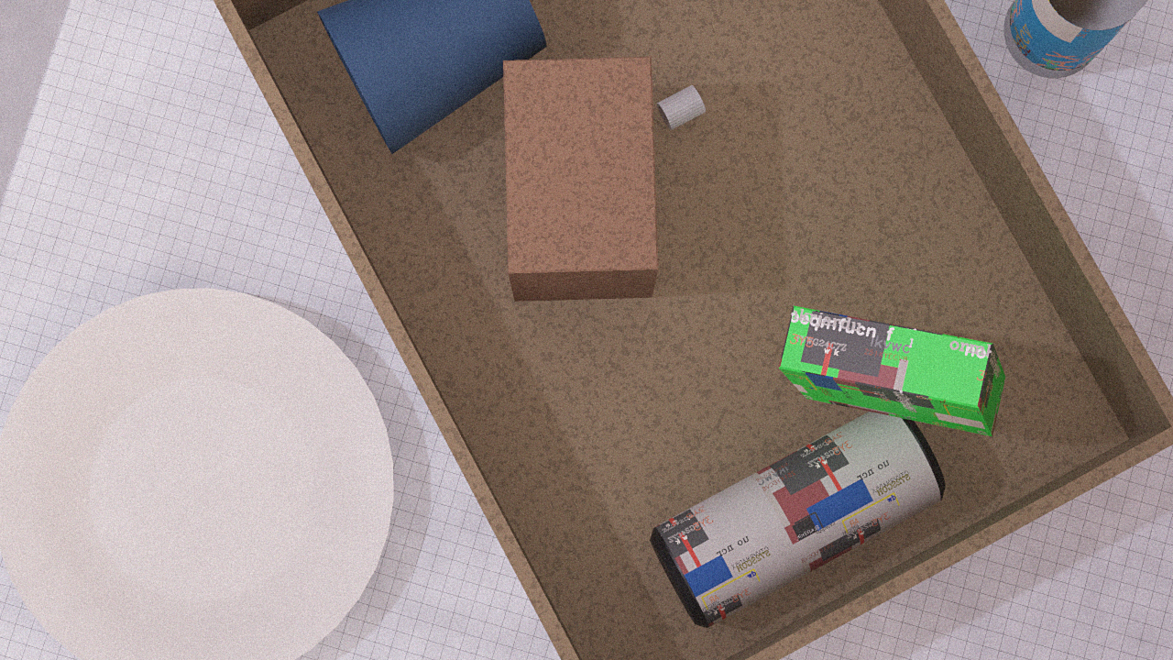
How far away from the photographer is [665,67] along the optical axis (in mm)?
1006

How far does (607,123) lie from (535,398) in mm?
150

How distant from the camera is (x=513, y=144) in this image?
2.987ft

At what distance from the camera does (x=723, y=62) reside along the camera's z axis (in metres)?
1.01

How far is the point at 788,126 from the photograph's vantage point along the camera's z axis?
100.2 cm

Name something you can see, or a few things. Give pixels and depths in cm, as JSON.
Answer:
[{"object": "plate", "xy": [193, 482], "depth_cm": 97.7}, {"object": "cup", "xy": [427, 55], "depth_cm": 93.5}]

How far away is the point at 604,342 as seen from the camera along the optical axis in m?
0.99

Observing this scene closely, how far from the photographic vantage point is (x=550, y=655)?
0.97 metres

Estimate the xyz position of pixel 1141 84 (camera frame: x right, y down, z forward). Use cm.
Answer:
(27.8, -12.3, 100.8)

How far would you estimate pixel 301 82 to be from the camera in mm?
1004

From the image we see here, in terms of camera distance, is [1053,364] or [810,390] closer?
[810,390]

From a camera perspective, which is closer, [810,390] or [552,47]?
[810,390]

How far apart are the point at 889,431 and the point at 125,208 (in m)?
0.39

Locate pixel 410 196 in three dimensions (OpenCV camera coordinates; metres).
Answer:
(-0.087, -0.066, 0.997)

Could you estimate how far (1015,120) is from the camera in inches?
39.58

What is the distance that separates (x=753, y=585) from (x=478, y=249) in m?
0.21

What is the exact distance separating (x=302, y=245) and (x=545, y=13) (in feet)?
0.55
